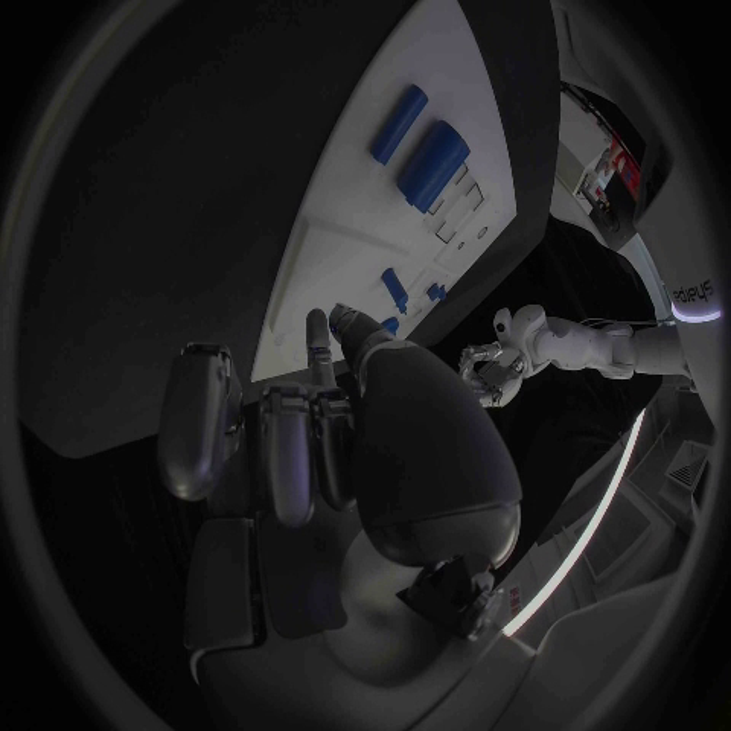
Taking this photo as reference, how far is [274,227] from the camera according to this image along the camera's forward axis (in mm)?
134

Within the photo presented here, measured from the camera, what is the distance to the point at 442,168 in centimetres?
12.0

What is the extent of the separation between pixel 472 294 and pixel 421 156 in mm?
548

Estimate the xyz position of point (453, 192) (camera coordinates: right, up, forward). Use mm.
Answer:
(94, 141, 169)

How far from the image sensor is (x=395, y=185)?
15.0cm

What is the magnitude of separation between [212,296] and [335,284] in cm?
11.6

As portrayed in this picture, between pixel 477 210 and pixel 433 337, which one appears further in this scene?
pixel 433 337

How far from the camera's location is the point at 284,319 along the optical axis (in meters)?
0.190

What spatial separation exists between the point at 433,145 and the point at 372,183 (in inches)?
2.13

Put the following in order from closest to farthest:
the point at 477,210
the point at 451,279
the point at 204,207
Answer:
the point at 204,207
the point at 477,210
the point at 451,279

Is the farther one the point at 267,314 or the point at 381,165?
the point at 267,314

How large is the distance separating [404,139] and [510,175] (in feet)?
0.690

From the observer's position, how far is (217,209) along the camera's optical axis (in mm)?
98

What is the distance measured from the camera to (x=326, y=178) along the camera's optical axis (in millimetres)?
120

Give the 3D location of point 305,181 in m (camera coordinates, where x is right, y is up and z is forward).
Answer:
(-0.039, 0.103, 0.119)

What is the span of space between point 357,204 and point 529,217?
1.532ft

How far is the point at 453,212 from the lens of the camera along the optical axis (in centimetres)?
18.9

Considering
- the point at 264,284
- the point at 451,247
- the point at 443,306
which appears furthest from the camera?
the point at 443,306

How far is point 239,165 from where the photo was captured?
0.286ft

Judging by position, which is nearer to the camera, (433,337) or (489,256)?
(489,256)

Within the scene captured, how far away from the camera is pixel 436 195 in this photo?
0.138m

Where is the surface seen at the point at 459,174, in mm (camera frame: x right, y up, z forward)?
(95, 148, 152)

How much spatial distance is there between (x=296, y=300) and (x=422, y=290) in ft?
0.797
